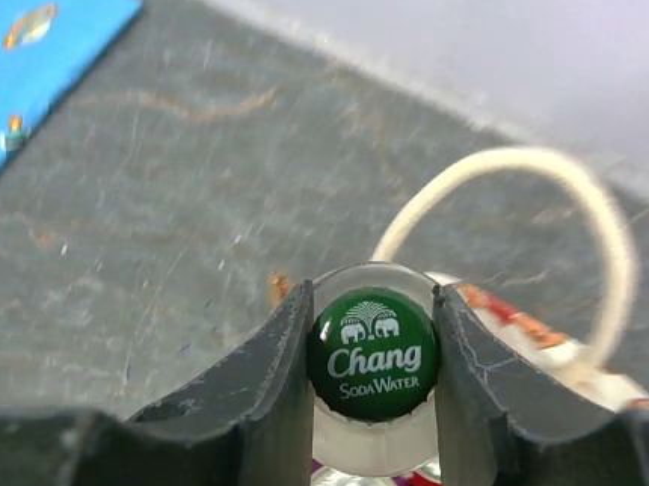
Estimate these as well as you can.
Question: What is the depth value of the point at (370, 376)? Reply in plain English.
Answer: 9.0 centimetres from the camera.

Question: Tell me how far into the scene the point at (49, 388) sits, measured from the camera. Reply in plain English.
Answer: The depth is 43.2 centimetres.

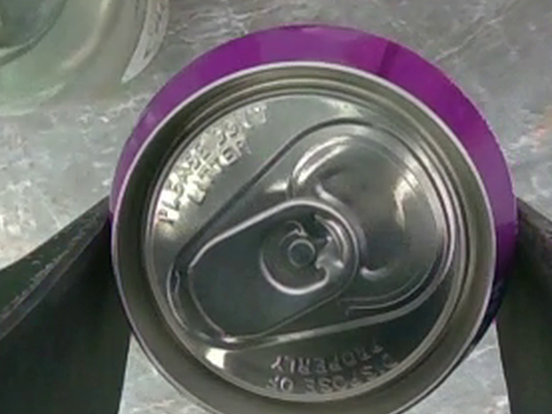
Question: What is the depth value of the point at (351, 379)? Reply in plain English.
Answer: 11.6 centimetres from the camera.

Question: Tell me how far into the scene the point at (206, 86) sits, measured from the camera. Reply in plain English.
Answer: The depth is 11.2 centimetres.

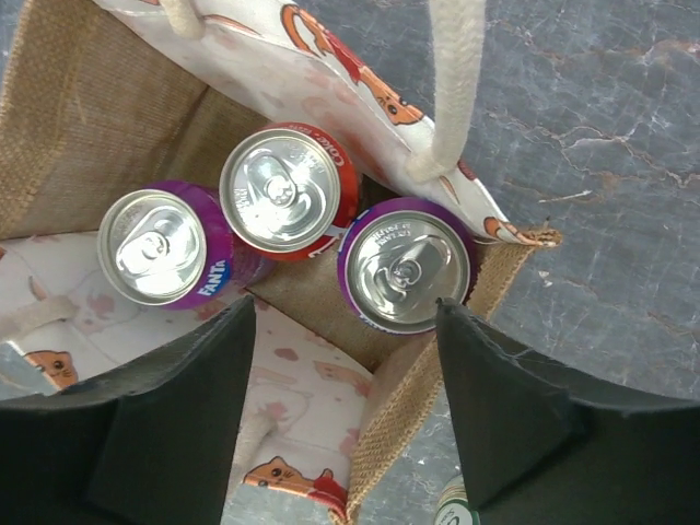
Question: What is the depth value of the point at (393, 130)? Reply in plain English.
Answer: 16.5 centimetres from the camera.

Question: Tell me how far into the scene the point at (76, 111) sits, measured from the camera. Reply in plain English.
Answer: The depth is 17.9 centimetres.

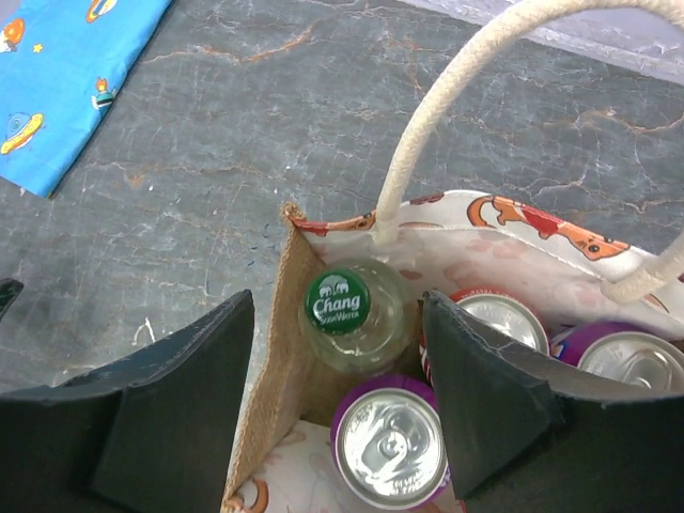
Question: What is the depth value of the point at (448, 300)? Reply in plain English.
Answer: 13.4 centimetres from the camera.

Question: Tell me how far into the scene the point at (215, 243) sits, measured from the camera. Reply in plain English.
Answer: The depth is 36.4 centimetres.

